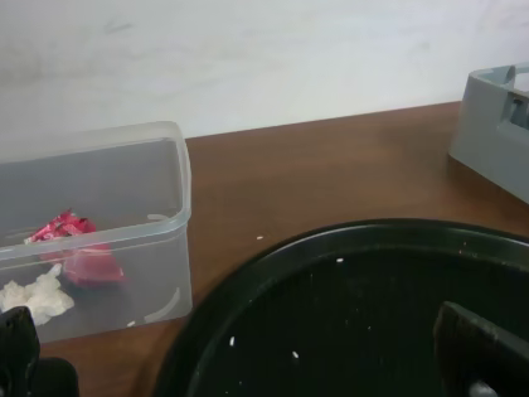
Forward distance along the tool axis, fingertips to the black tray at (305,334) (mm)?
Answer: 145mm
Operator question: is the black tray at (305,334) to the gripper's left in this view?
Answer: no
